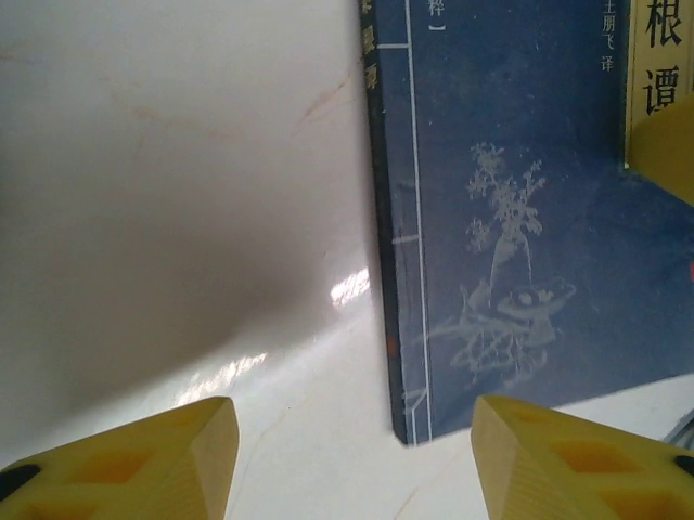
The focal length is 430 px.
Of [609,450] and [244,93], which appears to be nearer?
[609,450]

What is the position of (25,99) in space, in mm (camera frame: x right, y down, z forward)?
(-62, -31, 82)

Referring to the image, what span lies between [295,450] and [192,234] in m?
0.070

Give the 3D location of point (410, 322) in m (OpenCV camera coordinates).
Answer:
(0.018, 0.018, 0.123)

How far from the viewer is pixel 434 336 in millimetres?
126

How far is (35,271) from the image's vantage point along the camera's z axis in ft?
0.290

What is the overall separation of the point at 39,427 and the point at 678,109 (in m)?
0.180

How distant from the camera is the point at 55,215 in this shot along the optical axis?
0.288ft

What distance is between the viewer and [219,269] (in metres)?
0.104

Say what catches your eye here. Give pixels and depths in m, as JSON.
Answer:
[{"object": "book", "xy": [521, 217], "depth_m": 0.127}]

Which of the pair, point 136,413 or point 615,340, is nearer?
point 136,413

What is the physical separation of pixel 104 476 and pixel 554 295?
0.428 feet

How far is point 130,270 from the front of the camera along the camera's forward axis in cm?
9.6

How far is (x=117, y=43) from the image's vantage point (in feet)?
0.281

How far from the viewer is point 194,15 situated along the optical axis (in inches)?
3.55

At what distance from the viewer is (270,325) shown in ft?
0.370

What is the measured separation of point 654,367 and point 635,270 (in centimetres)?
4.5
